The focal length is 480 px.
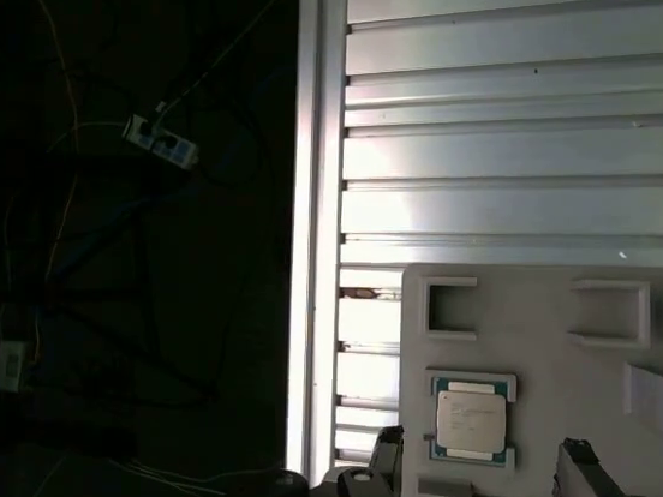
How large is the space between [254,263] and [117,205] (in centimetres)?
43.3

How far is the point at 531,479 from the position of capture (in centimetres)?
30.6

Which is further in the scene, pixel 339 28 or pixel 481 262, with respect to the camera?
pixel 339 28

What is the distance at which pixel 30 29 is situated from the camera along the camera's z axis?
1.39m

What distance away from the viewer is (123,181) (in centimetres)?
128.1

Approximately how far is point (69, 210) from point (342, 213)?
48.05 inches

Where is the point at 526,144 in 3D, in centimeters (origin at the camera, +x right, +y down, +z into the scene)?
(13.2, -7.0, 33.0)

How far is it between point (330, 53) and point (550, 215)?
0.20 metres

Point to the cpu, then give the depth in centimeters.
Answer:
(472, 417), 30.7 centimeters

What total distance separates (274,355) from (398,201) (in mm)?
880

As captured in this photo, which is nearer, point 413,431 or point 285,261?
point 413,431

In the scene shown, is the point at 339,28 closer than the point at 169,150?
Yes

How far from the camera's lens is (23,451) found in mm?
1290

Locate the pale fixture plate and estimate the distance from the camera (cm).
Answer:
(531,324), 31.5 cm

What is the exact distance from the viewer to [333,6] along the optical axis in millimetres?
368

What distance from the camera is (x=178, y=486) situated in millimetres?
1185

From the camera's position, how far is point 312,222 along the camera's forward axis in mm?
358

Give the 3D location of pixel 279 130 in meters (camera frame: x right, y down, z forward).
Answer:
(-0.131, -0.293, 1.195)

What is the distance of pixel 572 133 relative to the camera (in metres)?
0.33
